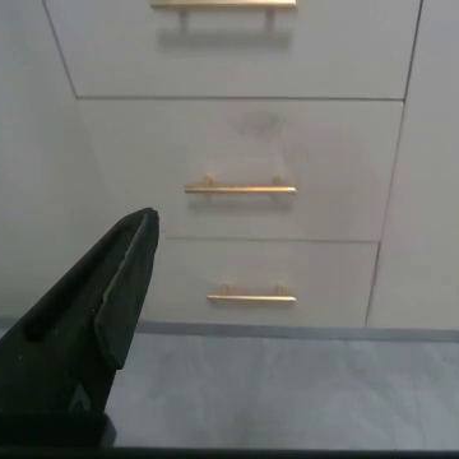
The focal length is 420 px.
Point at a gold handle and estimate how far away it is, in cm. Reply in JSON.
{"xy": [204, 189], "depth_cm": 60.8}
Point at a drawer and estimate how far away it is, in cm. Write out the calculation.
Location: (327, 50)
Edge pixels: (61, 49), (411, 49)
Apparent size = 411 − 61 = 350 px
Real size ≈ 41.0 cm
Depth = focal length × real size / apparent size = 420 × 41.0 / 350 = 49.2 cm
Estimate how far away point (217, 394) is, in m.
0.757
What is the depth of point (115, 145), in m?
0.574
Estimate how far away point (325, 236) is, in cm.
68.3
